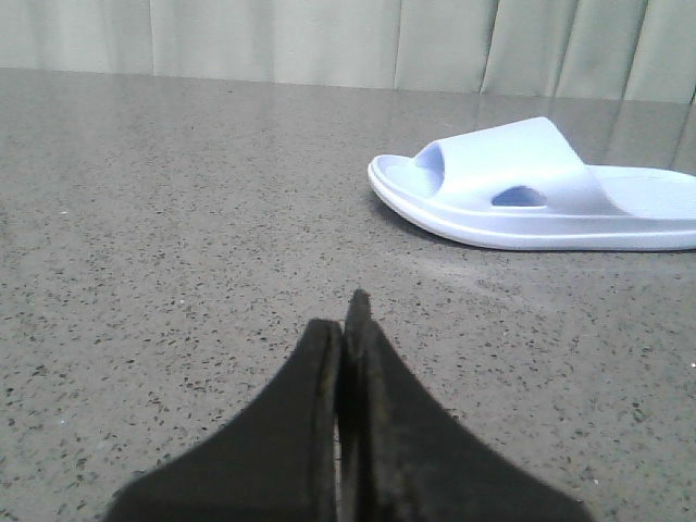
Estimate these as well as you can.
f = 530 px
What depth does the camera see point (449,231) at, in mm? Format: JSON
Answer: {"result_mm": 319}
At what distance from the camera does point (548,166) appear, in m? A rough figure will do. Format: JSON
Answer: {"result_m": 0.32}
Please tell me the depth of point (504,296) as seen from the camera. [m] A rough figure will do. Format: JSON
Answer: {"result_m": 0.28}
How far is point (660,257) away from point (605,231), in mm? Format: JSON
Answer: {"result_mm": 39}
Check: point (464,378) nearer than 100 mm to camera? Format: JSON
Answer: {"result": false}
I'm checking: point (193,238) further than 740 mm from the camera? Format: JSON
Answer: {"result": false}
